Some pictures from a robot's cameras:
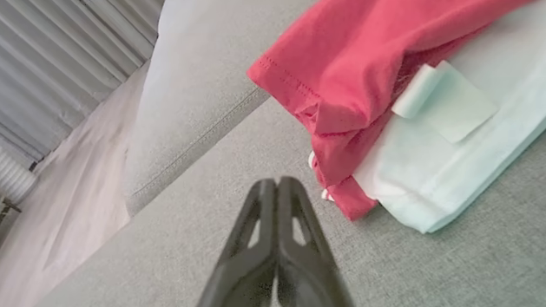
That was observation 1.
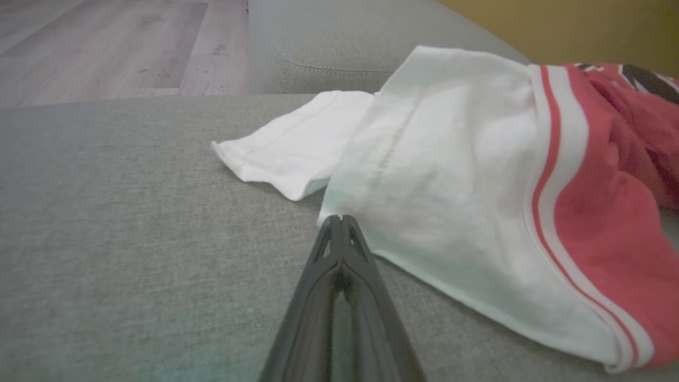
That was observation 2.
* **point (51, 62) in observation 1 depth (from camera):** 3.55 metres
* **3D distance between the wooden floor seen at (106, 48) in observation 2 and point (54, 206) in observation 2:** 1.41 metres
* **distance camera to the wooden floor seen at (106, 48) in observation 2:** 1.03 metres
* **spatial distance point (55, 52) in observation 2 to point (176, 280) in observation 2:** 1.53 metres
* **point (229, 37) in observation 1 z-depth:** 0.69 metres
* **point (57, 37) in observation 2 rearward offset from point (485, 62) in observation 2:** 0.95 metres
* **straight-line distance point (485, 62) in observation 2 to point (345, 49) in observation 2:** 0.33 metres
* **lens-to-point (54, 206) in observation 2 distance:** 0.11 metres
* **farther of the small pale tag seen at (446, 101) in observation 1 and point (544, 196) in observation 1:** The small pale tag seen at (446, 101) in observation 1
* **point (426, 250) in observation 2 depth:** 0.10 metres
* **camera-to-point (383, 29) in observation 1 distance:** 0.22 metres
